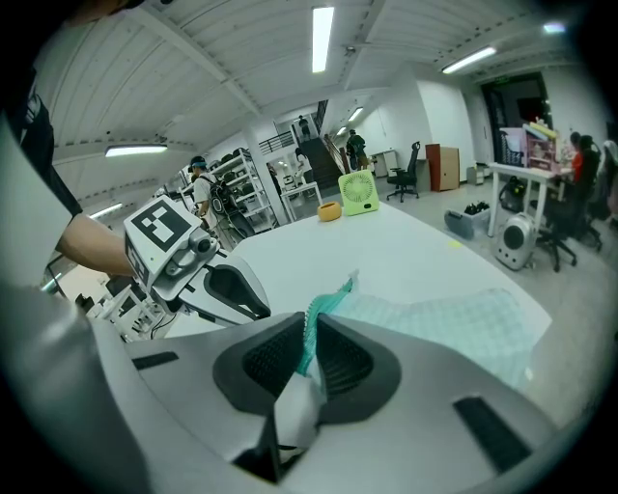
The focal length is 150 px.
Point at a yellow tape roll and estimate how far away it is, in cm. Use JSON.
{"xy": [329, 211], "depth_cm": 55.2}
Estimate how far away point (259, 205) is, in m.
3.210
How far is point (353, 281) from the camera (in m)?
0.253
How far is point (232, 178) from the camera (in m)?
2.943
